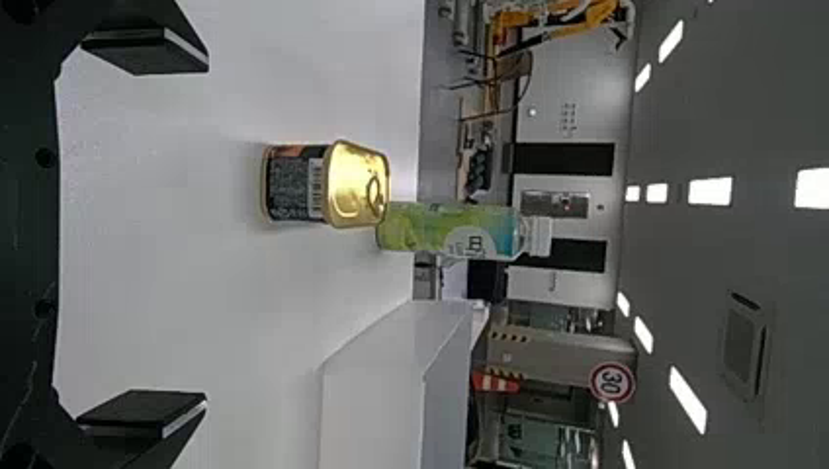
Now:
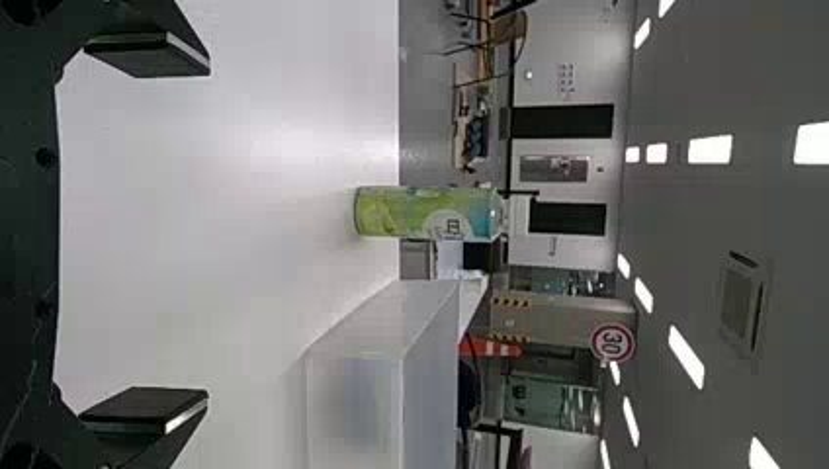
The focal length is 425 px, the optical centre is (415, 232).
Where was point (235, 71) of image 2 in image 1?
[278, 74]
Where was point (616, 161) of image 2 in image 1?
[617, 199]
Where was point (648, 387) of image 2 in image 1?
[648, 431]
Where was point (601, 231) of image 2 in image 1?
[601, 268]
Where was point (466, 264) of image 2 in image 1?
[470, 294]
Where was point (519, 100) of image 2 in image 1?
[522, 136]
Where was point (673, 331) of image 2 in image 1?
[674, 372]
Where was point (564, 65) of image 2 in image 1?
[566, 104]
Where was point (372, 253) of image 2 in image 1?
[390, 268]
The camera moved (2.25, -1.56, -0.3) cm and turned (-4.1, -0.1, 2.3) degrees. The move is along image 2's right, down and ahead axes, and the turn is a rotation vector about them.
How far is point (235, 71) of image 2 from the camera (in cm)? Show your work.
In image 1: (278, 74)
Lens distortion: small
With the camera's turn undone = (278, 74) rotated by (4.1, 0.1, -2.3) degrees = (268, 44)
Parallax in x = 268 − 235 = 33 px
Pixels from centre = 268 − 415 = -147 px
Depth = (focal length × move right − pixels from centre × move ahead) ÷ parallax = (425 × 2.25 − (-147) × (-0.3)) ÷ 33 = (956.25 − 44.1) ÷ 33 = 912.15 ÷ 33 = 27.6 cm
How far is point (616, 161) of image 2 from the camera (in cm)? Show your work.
In image 1: (617, 199)
Lens distortion: small
With the camera's turn undone = (617, 199) rotated by (4.1, 0.1, -2.3) degrees = (618, 160)
Parallax in x = 618 − 616 = 2 px, too small to triangulate
Depth ≈ 820.6 cm
